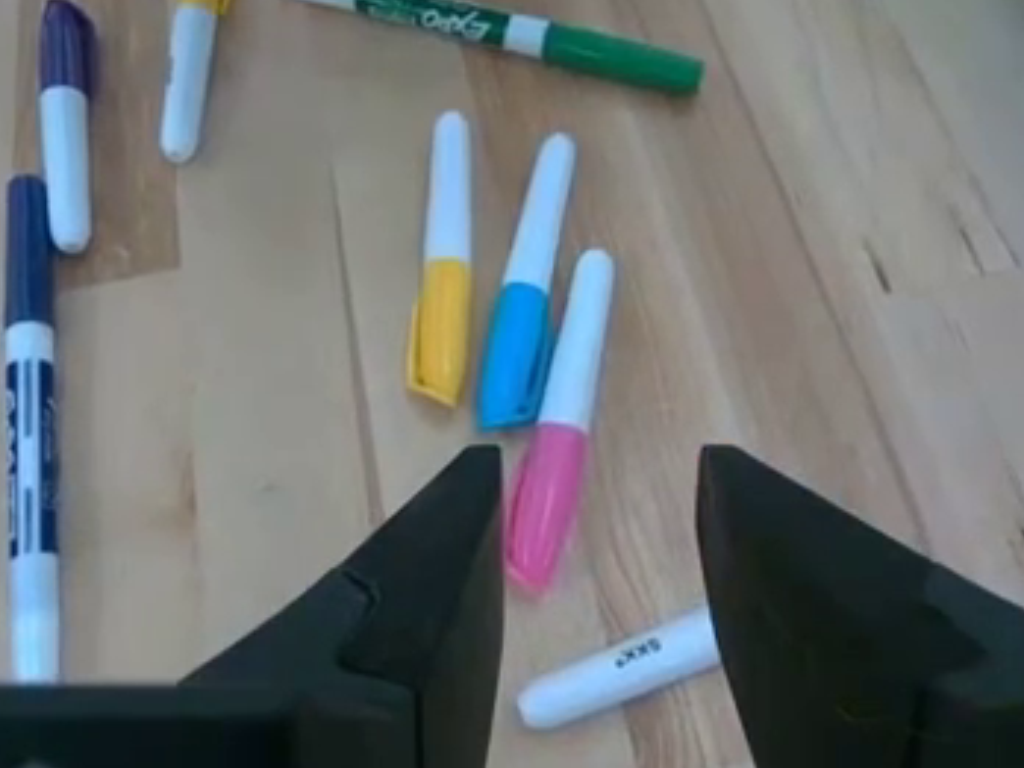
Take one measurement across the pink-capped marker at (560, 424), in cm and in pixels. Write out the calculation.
Real span: about 8.5 cm
Edge pixels: (526, 588), (598, 251)
Apparent span = sqrt((598 - 526)^2 + (588 - 251)^2) = 345 px
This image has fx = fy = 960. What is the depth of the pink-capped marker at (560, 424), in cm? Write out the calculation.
Distance = focal length * real span / apparent span = 960 * 8.5 / 345 = 23.7 cm
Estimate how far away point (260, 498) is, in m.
0.23
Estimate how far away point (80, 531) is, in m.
0.22
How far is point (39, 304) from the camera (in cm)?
24.1
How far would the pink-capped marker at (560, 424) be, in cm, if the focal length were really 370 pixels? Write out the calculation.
Distance = focal length * real span / apparent span = 370 * 8.5 / 345 = 9.1 cm
